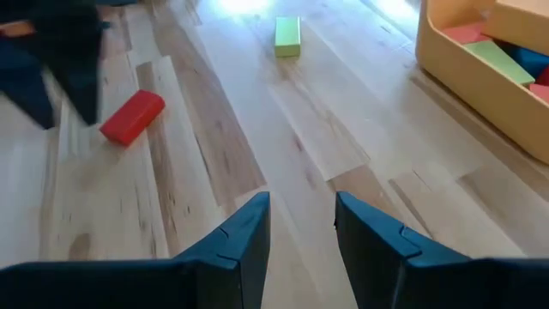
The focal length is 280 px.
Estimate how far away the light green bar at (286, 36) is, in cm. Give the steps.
Actual span ≈ 2.8 cm
Opposite edges: (275, 36), (299, 36)
Span in the image = 299 − 275 = 24 px
Distance from the camera = focal length × actual span ÷ span in the image = 280 × 2.8 ÷ 24 = 32.7 cm
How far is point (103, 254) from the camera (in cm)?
20.8
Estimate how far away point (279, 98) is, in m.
0.29
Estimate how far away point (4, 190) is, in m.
0.25
